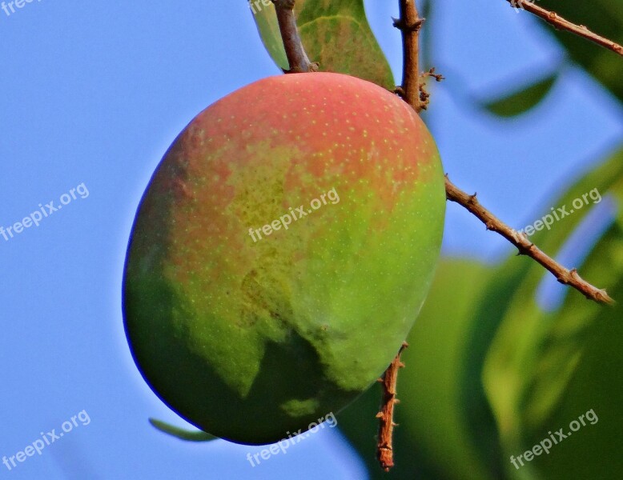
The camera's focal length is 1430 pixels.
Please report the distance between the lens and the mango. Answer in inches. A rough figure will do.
15
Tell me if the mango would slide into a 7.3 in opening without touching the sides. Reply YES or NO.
YES.
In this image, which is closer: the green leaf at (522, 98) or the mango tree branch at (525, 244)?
mango tree branch
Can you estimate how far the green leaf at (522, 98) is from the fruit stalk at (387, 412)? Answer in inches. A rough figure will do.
7
